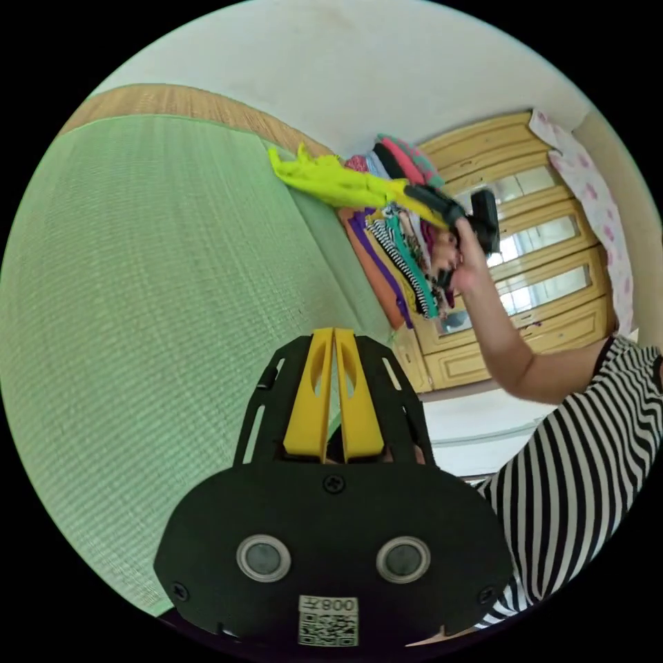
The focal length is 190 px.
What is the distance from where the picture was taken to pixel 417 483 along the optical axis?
4.5cm

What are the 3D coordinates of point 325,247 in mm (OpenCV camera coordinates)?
(-21, -225, 453)

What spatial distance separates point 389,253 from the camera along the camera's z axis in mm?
562

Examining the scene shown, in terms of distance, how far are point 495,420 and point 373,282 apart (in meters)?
1.749

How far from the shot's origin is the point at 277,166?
1.150ft

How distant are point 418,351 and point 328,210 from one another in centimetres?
140.2

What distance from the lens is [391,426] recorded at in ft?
0.223

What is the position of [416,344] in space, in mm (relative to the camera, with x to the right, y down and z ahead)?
(708, 59, 1579)

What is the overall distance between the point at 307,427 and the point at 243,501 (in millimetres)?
35

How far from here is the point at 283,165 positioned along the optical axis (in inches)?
13.60

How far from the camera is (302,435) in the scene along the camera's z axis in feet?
0.214

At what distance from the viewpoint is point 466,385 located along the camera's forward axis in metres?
1.477

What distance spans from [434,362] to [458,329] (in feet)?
1.176

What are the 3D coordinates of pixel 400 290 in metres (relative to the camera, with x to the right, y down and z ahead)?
(0.215, -0.154, 0.595)

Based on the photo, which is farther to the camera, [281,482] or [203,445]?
[203,445]

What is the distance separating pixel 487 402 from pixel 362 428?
73.12 inches

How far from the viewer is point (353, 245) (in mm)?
570

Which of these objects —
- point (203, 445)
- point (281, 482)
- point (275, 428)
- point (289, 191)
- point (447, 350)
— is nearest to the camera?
point (281, 482)

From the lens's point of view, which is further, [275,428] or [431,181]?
[431,181]

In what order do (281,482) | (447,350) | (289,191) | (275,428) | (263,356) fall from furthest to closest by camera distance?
1. (447,350)
2. (289,191)
3. (263,356)
4. (275,428)
5. (281,482)

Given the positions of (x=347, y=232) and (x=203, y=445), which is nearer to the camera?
(x=203, y=445)

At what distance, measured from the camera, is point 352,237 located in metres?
0.561

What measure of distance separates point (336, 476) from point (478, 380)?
187.5cm
